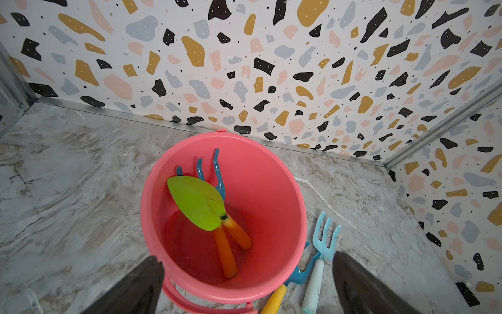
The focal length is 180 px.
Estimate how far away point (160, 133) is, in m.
0.455
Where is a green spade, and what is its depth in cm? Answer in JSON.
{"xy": [195, 200], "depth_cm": 25.0}
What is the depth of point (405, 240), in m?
0.526
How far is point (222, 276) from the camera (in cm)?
31.9
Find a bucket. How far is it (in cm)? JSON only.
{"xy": [274, 174], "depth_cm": 29.1}
